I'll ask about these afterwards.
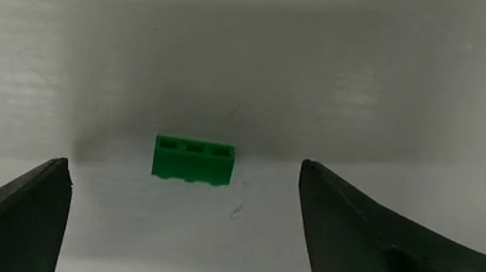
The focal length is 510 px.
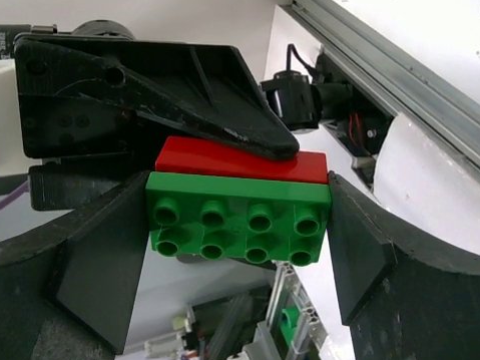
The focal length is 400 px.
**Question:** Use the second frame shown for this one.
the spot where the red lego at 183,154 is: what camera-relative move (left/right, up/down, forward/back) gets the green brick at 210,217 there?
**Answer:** left by 1.1 centimeters; up by 2.0 centimeters; forward by 1.1 centimeters

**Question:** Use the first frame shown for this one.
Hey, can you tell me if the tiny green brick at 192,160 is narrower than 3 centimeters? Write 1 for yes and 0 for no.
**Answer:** 1

